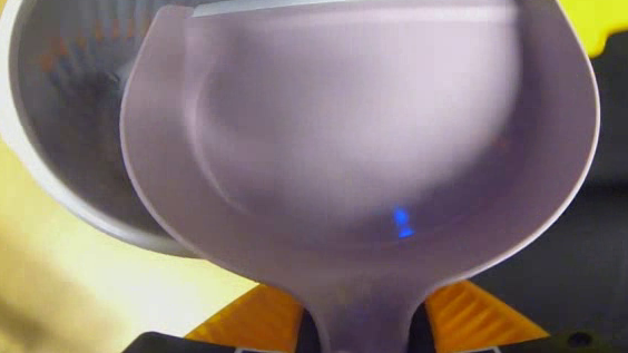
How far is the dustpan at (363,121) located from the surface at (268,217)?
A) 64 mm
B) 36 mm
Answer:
A
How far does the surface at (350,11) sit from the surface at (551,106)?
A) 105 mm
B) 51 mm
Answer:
A
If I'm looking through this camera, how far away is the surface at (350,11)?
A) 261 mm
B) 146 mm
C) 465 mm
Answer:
B
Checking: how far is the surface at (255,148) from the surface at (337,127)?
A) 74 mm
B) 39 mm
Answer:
B
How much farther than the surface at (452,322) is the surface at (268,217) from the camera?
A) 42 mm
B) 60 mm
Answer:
B
